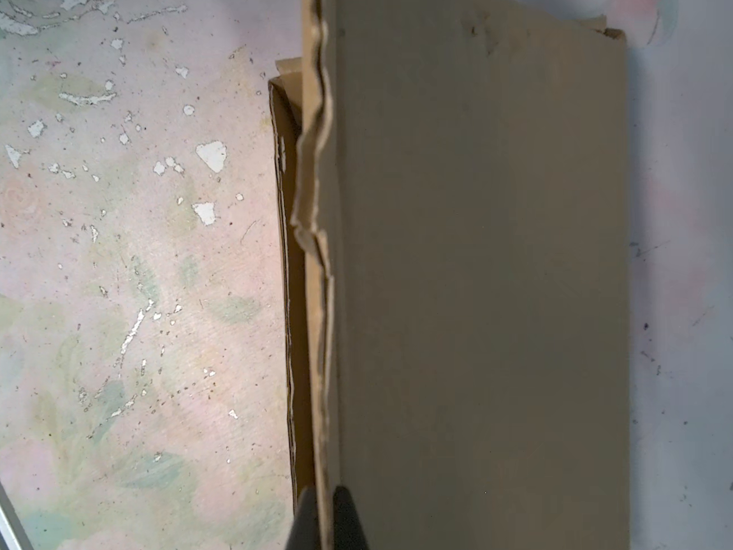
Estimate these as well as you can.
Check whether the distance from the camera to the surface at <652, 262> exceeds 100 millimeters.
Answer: yes
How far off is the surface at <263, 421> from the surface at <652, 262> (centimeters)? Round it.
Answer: about 26 centimeters
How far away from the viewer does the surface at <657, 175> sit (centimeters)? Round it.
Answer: about 26 centimeters
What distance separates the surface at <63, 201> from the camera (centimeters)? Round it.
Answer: about 24 centimeters
